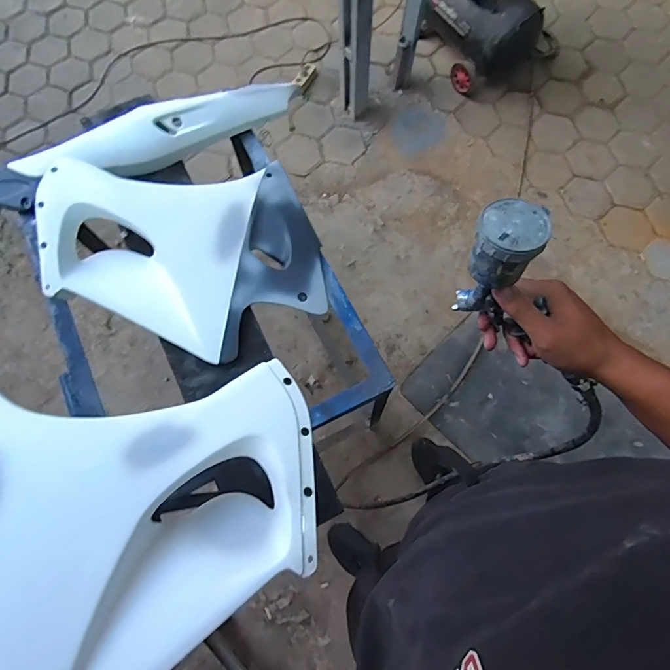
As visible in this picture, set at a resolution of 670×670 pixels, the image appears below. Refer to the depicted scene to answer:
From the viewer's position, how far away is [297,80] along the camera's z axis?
1.86m

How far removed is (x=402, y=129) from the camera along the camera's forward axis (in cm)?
187.0

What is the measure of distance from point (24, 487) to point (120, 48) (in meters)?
2.27

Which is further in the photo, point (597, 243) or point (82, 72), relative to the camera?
point (82, 72)

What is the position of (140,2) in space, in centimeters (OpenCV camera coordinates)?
(-95.9, -163.9, 204.3)

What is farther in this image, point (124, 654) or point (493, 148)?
point (493, 148)

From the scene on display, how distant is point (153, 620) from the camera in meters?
0.50

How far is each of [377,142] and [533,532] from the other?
73.24 inches

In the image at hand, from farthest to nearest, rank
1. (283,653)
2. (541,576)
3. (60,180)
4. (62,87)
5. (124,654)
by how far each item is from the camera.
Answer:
1. (62,87)
2. (283,653)
3. (60,180)
4. (124,654)
5. (541,576)

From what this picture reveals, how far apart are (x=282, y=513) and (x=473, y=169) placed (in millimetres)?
1684

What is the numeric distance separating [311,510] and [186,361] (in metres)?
0.41

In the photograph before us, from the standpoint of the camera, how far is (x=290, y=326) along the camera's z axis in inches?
65.53

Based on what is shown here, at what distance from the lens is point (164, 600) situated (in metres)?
0.52

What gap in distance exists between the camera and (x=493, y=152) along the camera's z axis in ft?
5.82

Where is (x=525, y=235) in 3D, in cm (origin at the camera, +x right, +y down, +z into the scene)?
(16.4, -8.6, 35.7)

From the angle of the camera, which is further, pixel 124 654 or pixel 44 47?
pixel 44 47

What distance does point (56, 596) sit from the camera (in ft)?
1.53

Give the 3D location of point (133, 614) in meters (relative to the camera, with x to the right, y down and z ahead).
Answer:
(-0.240, 0.333, 0.495)

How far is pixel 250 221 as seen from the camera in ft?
2.87

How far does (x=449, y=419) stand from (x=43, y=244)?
1.32m

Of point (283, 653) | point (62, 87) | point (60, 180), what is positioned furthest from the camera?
point (62, 87)

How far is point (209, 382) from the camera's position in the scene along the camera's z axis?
0.81m

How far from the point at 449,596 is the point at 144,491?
1.348ft
